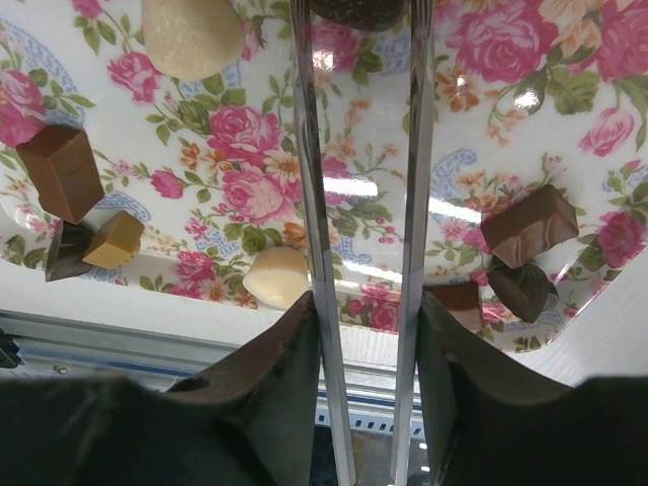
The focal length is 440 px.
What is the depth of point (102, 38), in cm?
14.7
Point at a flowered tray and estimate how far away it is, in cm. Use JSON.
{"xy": [601, 95], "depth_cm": 14.9}
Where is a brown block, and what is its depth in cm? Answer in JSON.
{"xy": [56, 154], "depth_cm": 16.3}
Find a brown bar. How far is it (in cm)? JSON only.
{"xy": [536, 223], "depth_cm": 17.5}
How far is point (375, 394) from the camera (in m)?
0.345
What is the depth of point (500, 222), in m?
0.188
